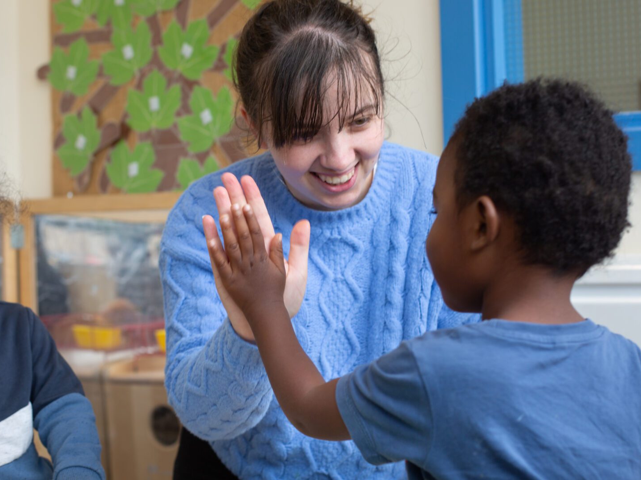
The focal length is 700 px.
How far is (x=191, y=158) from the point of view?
2202 mm

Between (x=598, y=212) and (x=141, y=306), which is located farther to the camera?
(x=141, y=306)

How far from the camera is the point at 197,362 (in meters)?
0.89

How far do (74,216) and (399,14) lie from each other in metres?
1.14

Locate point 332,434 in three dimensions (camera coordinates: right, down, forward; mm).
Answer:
(12, 197, 710)

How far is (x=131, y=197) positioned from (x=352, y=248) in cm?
130

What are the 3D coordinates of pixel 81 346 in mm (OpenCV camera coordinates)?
(-725, 324, 2102)

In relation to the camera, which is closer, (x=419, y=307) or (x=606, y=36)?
(x=419, y=307)

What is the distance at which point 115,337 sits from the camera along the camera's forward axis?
6.95 ft

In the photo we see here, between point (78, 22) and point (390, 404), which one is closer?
point (390, 404)

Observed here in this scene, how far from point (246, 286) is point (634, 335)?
3.56ft

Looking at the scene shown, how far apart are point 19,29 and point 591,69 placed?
1849 mm

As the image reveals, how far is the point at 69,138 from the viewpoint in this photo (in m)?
2.31

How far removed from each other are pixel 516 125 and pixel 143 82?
5.83ft

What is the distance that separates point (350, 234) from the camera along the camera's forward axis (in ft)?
3.54

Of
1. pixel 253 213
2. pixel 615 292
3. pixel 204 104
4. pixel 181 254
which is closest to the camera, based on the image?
pixel 253 213

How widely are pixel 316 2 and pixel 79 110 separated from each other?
1516 millimetres

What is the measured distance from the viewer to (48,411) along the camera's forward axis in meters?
1.07

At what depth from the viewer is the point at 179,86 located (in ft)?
7.24

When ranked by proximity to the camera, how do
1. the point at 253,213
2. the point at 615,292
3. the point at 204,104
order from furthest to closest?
the point at 204,104, the point at 615,292, the point at 253,213

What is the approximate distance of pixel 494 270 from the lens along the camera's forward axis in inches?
28.2

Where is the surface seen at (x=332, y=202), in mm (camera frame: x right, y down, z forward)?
(17, -55, 1017)

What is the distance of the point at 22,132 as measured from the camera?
7.84 feet
